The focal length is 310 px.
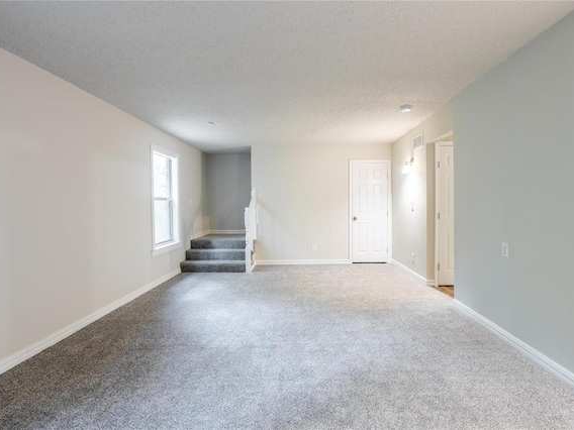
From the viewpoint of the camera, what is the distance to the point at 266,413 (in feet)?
5.90

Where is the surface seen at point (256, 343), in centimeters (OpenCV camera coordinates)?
(-26, 112, 272)

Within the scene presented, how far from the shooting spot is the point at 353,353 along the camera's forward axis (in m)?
2.48

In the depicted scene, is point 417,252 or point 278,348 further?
point 417,252

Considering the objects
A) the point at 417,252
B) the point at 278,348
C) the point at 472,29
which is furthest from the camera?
the point at 417,252

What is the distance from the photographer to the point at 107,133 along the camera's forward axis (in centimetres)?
367

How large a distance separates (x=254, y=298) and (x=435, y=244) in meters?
2.67

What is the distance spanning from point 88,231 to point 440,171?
445 centimetres

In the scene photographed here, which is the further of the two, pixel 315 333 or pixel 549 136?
pixel 315 333

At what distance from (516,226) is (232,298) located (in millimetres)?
3195

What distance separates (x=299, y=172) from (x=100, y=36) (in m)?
4.21

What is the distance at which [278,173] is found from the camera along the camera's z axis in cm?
615

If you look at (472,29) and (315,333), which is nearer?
(472,29)

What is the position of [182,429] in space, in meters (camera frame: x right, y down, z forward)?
(-0.56, 1.16, 1.69)

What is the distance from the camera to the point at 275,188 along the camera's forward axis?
6.17 m

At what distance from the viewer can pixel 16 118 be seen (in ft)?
8.32

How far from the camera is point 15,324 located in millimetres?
2491

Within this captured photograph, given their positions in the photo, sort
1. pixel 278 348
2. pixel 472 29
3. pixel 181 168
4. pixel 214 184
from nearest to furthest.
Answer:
pixel 472 29
pixel 278 348
pixel 181 168
pixel 214 184

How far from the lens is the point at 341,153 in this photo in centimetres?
613

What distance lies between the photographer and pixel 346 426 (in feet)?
5.49

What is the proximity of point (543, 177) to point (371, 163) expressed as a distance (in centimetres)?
399

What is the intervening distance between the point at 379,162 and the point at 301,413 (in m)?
5.14

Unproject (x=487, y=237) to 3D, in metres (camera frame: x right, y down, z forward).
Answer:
(1.91, 0.22, 2.89)
